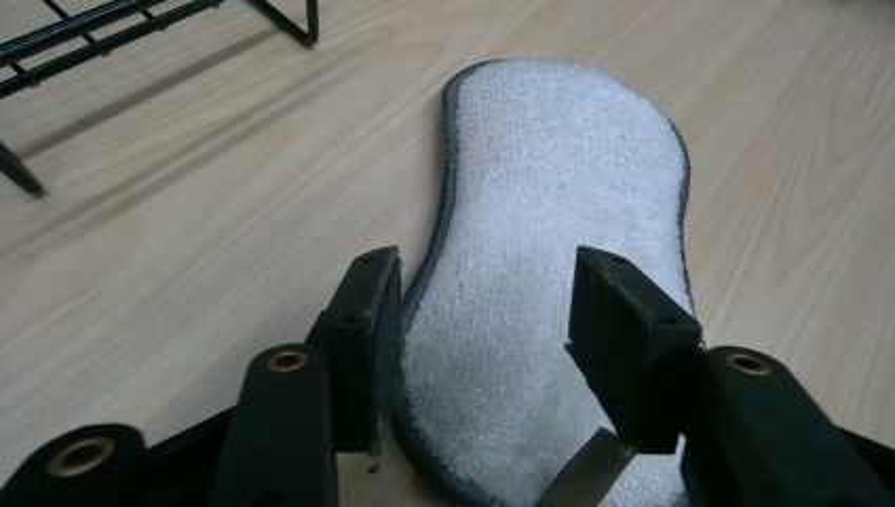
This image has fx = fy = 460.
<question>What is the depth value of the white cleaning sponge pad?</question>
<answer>15.7 cm</answer>
